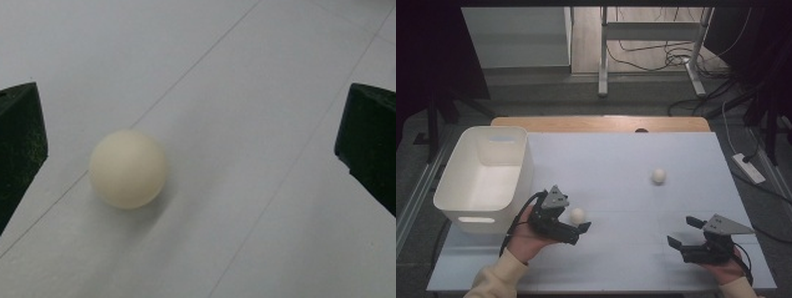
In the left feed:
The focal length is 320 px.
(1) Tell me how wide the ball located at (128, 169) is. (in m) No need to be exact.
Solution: Looks like 0.04 metres.
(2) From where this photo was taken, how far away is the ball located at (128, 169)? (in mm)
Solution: Around 148 millimetres.
